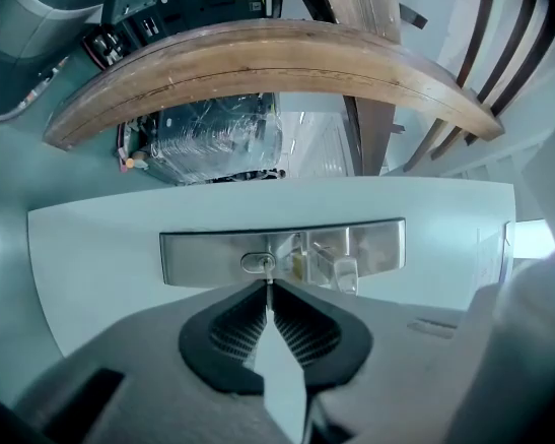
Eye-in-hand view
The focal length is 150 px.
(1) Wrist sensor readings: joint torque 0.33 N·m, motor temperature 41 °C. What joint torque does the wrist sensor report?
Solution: The reported joint torque is 0.33 N·m.
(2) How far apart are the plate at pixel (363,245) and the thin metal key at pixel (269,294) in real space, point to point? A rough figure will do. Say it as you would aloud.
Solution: thirteen centimetres
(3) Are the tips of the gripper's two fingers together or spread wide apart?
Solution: Close together
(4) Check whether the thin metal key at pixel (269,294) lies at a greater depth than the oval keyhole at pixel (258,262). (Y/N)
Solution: N
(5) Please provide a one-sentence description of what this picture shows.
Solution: A gripper with black ribbed fingers reaches toward the lock on a metal plate fixed to a pale panel, with a curved wooden piece and a plastic-wrapped item beyond it.
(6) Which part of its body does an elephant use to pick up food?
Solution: An elephant uses its trunk to pick up food.
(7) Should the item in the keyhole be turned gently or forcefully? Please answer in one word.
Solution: Gently
